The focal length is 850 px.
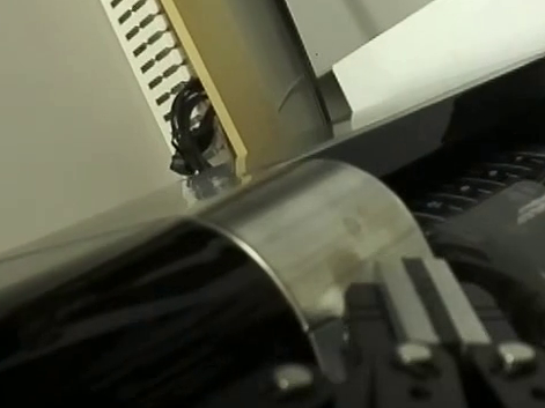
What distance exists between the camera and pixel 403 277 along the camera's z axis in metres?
0.16

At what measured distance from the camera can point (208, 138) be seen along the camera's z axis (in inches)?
23.18

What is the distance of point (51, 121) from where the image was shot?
0.56 meters

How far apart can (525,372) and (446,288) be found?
0.03 m

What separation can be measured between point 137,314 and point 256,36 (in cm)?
51.3

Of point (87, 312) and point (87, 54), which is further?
point (87, 54)

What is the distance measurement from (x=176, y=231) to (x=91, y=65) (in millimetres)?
456

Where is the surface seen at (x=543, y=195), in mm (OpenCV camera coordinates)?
(105, -3, 333)

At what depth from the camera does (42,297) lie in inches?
5.94

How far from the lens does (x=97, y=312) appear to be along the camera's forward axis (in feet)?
0.49

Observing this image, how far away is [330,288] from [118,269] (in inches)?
1.65

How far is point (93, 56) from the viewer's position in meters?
0.61

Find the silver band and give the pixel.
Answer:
(329, 214)

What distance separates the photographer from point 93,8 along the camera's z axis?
620 mm

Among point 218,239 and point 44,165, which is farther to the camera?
point 44,165

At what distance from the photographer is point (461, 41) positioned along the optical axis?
44.7 cm

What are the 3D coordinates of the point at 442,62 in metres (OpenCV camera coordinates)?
(0.091, -0.076, 0.459)
